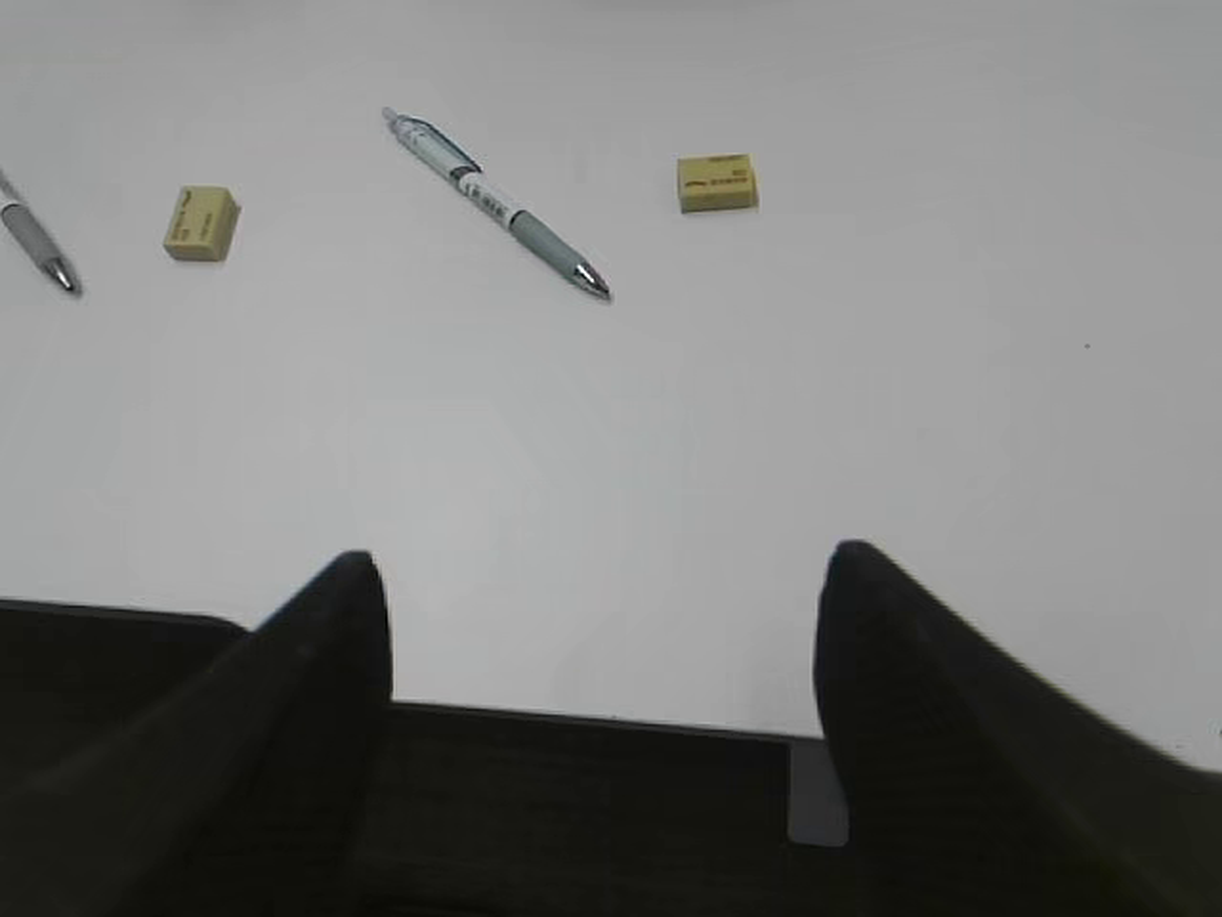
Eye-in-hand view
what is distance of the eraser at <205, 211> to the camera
40.9 cm
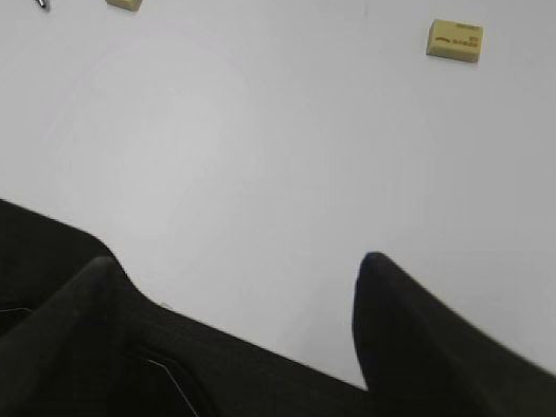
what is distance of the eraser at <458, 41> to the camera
33.8 cm
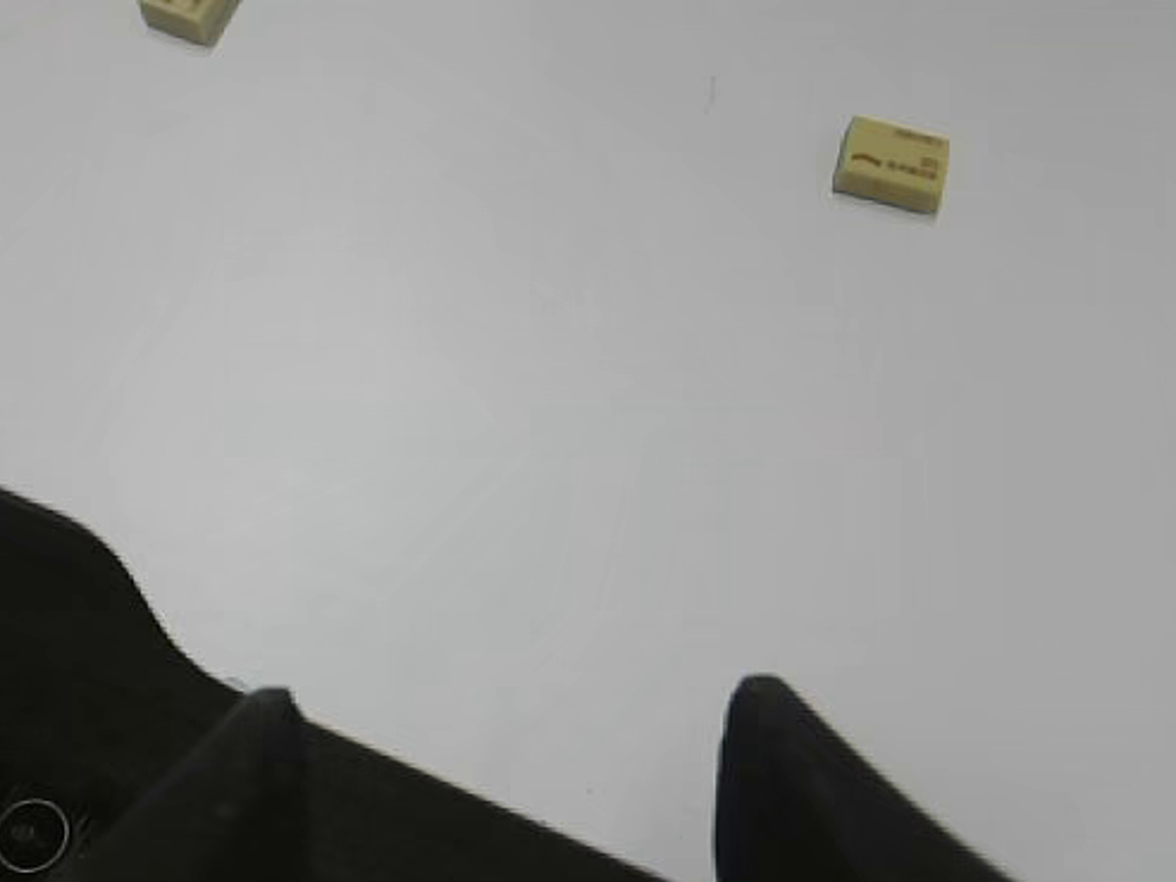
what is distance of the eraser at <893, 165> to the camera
36.0 cm
